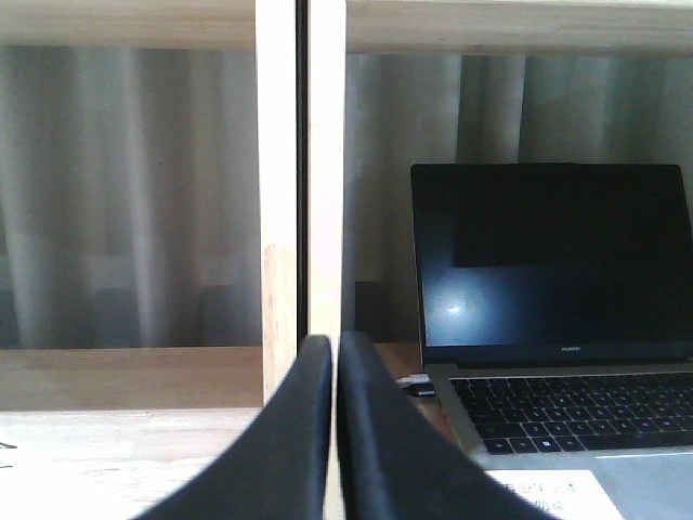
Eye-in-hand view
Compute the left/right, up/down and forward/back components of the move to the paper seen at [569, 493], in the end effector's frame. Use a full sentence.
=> The hand-frame displacement from the fingertips to the paper seen at [569, 493] is 162 mm right, 226 mm down and 172 mm forward.
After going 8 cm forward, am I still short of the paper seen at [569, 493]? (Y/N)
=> Y
